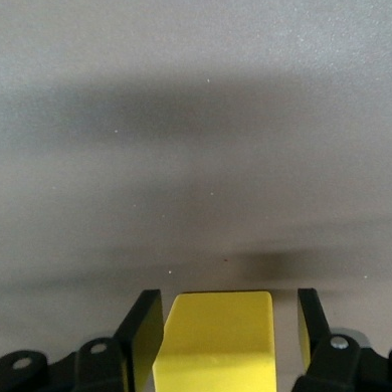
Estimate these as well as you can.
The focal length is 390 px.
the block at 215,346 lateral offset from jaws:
left by 5 mm
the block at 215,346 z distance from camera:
158 mm
